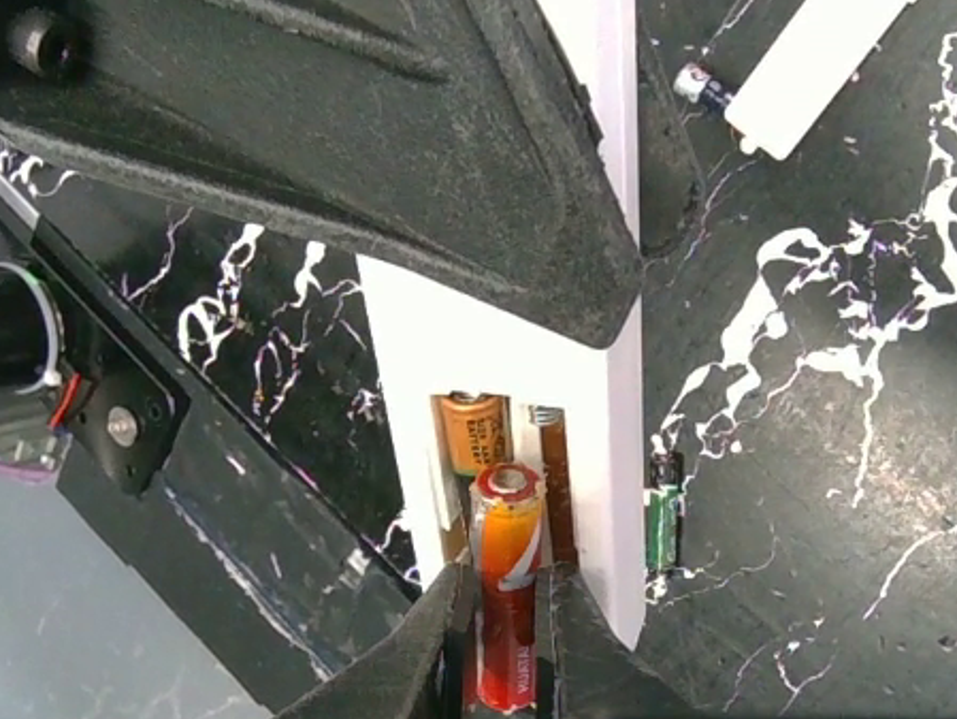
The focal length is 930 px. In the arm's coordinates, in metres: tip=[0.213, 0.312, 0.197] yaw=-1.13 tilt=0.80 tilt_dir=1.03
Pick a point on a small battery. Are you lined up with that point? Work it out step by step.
Small battery: at (476, 423)
Where the gripper would land if lowered vertically: (507, 583)
Error right in the picture ≈ 0.001 m
Error up in the picture ≈ 0.027 m
Picture right, in the arm's axes = (cos(yaw), sin(yaw)) = (cos(-1.13), sin(-1.13)) = (0.427, -0.904)
Picture up, in the arm's axes = (-sin(yaw), cos(yaw)) = (0.904, 0.427)
Move = error right · picture right + error up · picture up = 0.001 · (0.427, -0.904) + 0.027 · (0.904, 0.427) = (0.025, 0.011) m
Goal = tip + move = (0.213, 0.312) + (0.025, 0.011) = (0.238, 0.323) m
Distance to move = √(0.025² + 0.011²) = 0.027 m
Lined up (within 0.02 m)? 0.027 ≥ 0.02, so no
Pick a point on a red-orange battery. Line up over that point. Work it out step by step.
Red-orange battery: at (506, 487)
Where the gripper would land if lowered vertically: (507, 583)
Error right in the picture ≈ 0.004 m
Error up in the picture ≈ 0.018 m
Picture right, in the arm's axes = (cos(yaw), sin(yaw)) = (cos(-1.13), sin(-1.13)) = (0.427, -0.904)
Picture up, in the arm's axes = (-sin(yaw), cos(yaw)) = (0.904, 0.427)
Move = error right · picture right + error up · picture up = 0.004 · (0.427, -0.904) + 0.018 · (0.904, 0.427) = (0.018, 0.004) m
Goal = tip + move = (0.213, 0.312) + (0.018, 0.004) = (0.231, 0.316) m
Distance to move = √(0.018² + 0.004²) = 0.018 m
Lined up before the move (within 0.02 m)? 0.018 < 0.02, so yes
